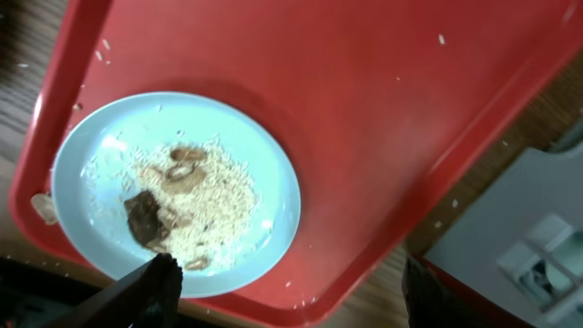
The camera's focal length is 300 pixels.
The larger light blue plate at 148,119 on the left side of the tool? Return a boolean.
true
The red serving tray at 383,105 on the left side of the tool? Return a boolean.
false
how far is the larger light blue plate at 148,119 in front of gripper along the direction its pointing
5.2 inches
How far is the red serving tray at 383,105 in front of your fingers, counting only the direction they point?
6.2 inches
